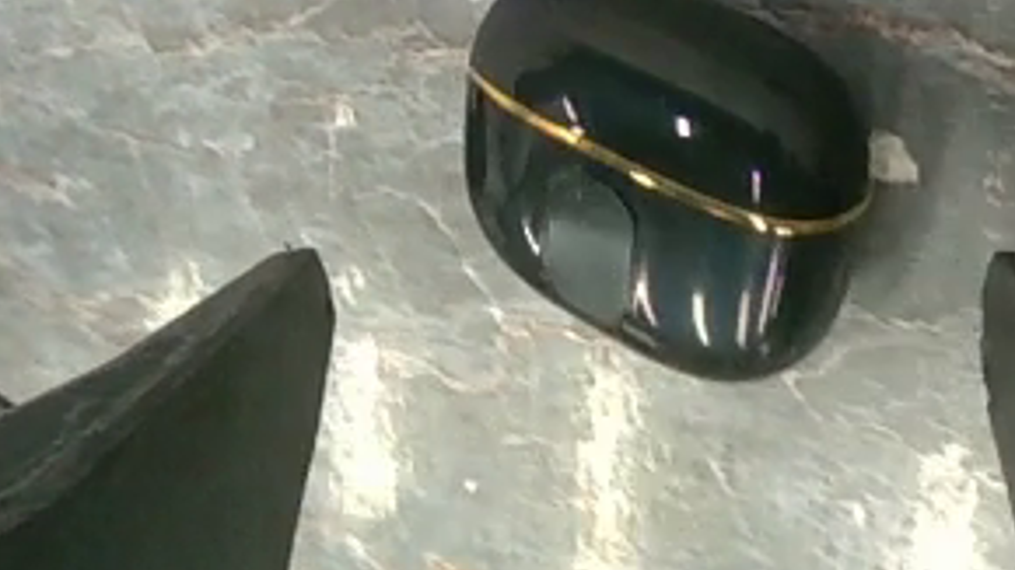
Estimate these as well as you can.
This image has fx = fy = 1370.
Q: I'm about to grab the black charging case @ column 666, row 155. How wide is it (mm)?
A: Approx. 50 millimetres
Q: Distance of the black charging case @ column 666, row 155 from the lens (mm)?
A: Approx. 149 millimetres
